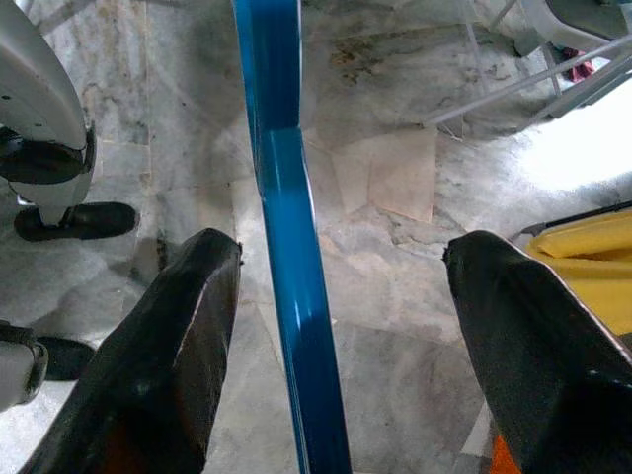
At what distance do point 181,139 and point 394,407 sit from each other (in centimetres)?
72.6

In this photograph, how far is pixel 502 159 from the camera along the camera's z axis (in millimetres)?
1167

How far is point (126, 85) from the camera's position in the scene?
2.637 feet

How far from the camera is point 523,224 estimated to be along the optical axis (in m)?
1.142

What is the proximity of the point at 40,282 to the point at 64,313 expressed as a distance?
0.210 feet

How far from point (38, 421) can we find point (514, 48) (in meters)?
1.584

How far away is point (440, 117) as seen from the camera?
106.0 centimetres

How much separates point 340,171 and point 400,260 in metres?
0.256

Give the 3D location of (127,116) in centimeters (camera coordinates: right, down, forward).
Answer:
(-37.3, -23.2, 78.9)

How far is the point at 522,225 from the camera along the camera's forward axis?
114.0 centimetres

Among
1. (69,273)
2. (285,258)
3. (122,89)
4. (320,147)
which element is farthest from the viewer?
(320,147)

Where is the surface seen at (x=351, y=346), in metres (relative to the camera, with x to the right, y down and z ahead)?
(0.077, 0.245, 0.855)

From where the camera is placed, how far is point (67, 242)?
692mm

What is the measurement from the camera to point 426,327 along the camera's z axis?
93.5 cm

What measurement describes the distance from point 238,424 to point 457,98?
1.016 meters

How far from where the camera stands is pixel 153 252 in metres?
0.745

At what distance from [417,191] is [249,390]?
618 millimetres

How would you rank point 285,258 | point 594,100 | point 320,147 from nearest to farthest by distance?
point 285,258 < point 320,147 < point 594,100

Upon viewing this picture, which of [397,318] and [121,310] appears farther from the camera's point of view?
[397,318]

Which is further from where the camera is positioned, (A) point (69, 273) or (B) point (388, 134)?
(B) point (388, 134)

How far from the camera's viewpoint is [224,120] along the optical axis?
0.865 metres

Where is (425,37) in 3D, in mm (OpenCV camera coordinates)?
(320, -569, 1153)

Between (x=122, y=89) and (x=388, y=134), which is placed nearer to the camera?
(x=122, y=89)
